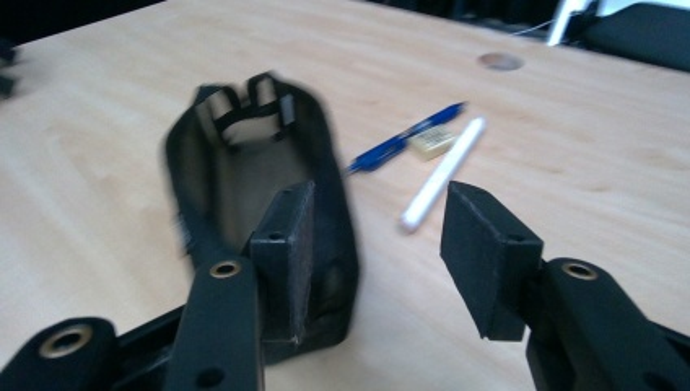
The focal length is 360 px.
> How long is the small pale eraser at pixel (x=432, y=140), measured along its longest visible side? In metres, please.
close to 0.036 m
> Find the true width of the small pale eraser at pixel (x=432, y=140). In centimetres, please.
2.3 cm wide.
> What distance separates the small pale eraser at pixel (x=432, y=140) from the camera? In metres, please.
Estimated at 0.293 m.
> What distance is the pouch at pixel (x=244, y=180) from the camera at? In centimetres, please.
Estimated at 27.9 cm.
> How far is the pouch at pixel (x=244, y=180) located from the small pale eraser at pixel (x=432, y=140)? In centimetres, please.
Around 15.5 cm, point to point.
